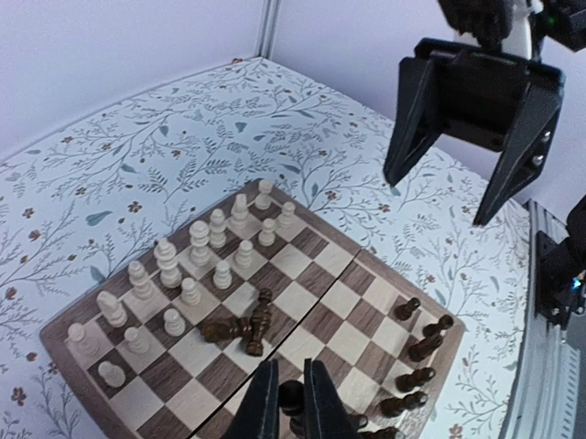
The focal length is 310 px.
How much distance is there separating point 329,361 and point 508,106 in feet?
0.738

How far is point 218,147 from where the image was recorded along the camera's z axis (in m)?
0.423

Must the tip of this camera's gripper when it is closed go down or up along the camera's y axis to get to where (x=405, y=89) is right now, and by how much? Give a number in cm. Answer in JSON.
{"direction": "up", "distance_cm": 12.7}

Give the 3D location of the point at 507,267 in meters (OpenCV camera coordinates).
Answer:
(0.324, 0.079, 0.385)

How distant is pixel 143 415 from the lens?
17.3 centimetres

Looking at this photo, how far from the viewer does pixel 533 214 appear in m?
0.503

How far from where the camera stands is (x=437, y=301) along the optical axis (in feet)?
1.057

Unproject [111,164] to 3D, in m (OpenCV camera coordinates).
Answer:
(-0.236, -0.067, 0.361)

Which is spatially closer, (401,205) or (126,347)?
(126,347)

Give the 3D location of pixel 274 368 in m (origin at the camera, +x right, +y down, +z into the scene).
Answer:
(-0.005, 0.046, 0.087)

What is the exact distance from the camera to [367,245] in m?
0.358

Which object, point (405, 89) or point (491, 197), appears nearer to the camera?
point (491, 197)

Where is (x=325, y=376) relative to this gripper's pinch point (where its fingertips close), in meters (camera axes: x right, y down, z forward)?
(0.010, -0.006, -0.013)

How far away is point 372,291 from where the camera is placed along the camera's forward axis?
28.6 centimetres

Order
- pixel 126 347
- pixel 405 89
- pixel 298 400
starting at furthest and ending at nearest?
pixel 126 347 → pixel 405 89 → pixel 298 400

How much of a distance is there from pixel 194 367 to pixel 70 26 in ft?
1.595

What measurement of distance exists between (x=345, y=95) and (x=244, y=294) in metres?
0.579

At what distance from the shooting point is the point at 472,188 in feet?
1.642

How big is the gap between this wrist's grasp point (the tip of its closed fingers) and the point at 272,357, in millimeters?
145

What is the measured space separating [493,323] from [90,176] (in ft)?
1.761

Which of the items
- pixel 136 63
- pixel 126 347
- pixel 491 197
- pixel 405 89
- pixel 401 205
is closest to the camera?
pixel 491 197

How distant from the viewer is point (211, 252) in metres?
0.280

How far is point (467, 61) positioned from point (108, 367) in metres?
0.301

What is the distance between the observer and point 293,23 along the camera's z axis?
0.660 m

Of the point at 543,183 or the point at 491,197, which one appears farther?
the point at 543,183

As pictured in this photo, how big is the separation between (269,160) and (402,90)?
0.274 metres

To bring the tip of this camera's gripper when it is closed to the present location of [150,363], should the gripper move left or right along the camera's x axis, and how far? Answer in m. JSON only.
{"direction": "left", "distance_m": 0.106}
